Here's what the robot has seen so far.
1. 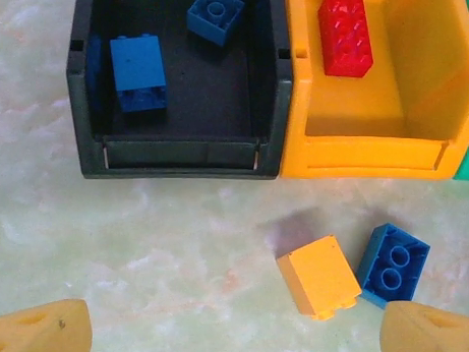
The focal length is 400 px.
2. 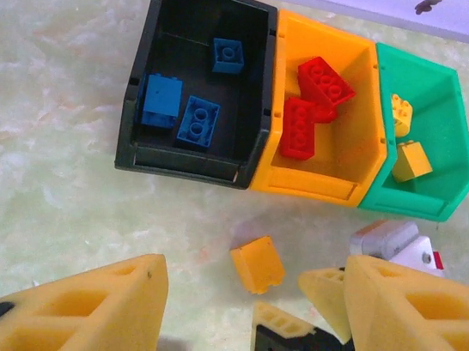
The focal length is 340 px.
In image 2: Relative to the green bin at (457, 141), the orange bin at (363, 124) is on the left in the image.
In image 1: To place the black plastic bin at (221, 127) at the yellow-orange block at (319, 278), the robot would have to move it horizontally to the right in the image.
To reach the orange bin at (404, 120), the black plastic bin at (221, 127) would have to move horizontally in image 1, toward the right.
